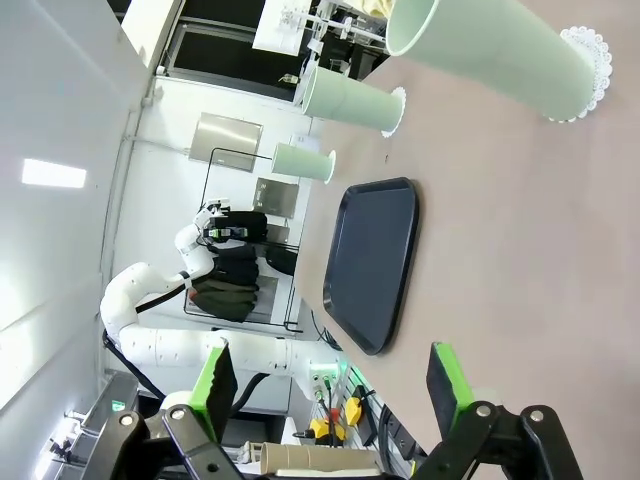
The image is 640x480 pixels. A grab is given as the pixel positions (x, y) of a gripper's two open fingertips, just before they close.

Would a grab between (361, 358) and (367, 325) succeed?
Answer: Yes

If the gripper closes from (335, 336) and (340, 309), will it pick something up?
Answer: No

